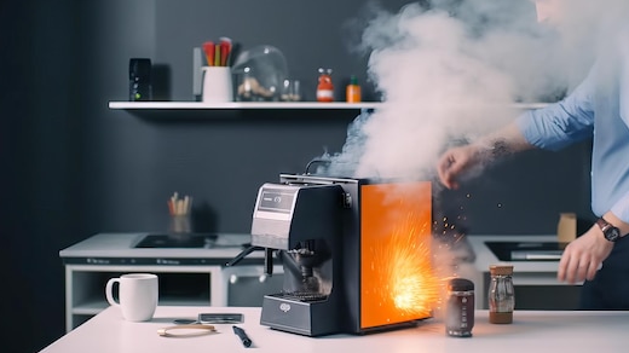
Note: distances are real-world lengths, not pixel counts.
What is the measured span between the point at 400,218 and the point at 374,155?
38cm

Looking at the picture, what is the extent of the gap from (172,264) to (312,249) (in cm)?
207

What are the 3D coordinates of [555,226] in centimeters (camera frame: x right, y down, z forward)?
(123, 26, 484)

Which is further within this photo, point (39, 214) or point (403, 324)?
point (39, 214)

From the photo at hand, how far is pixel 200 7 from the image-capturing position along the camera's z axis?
16.1 ft

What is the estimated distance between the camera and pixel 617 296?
9.81ft

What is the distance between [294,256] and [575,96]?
4.79 feet

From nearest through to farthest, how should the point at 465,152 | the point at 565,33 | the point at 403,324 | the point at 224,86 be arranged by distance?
the point at 403,324
the point at 465,152
the point at 565,33
the point at 224,86

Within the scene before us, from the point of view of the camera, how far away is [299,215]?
2.27 meters

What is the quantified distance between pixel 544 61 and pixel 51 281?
2713 millimetres

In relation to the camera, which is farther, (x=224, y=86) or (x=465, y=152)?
(x=224, y=86)

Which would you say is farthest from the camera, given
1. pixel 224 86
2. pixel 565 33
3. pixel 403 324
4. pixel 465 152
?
pixel 224 86

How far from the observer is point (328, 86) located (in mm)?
4665

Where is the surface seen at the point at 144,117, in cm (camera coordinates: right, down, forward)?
(-88, -30, 494)

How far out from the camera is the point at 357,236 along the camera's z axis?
229cm

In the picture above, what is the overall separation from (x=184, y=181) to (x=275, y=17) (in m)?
0.97

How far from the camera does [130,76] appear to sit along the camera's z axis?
4720 millimetres

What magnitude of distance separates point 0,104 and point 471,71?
2.49 meters

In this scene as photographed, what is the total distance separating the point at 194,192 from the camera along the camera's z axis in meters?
4.94

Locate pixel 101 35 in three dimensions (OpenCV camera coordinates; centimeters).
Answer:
(-110, -73, 492)

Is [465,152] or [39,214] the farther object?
[39,214]

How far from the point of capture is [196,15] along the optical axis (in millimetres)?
4907

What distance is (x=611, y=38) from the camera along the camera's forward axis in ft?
10.9
